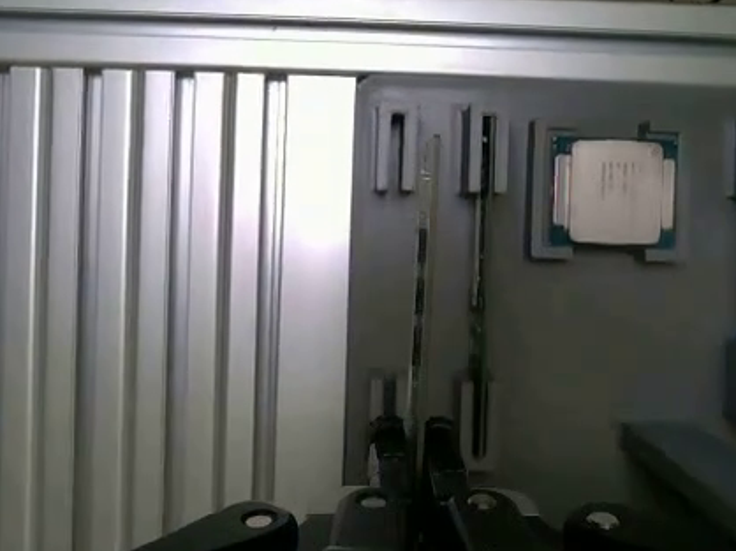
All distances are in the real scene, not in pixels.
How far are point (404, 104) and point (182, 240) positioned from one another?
0.364ft

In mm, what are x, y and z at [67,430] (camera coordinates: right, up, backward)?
(-129, -67, -299)

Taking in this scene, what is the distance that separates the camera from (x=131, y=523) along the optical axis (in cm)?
30.3

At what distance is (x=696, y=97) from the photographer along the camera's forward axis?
0.293 metres

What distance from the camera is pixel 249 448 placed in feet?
0.991

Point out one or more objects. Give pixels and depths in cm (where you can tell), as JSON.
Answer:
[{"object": "ram", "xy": [423, 268]}, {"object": "square silver processor", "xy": [611, 189], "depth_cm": 27.8}]

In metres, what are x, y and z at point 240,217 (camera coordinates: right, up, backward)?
(-0.055, 0.025, -0.295)

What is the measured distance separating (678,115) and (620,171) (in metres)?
0.042

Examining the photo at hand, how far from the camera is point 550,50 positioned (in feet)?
0.969

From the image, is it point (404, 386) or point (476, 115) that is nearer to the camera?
point (476, 115)

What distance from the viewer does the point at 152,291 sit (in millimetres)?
296

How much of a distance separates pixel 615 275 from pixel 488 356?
0.064 m

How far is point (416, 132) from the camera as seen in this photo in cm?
28.9

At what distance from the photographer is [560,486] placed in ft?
0.981

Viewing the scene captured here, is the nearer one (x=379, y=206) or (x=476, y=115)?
(x=476, y=115)

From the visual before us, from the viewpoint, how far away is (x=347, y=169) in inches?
11.58

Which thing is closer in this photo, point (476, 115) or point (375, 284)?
point (476, 115)

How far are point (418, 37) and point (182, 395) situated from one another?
0.185m
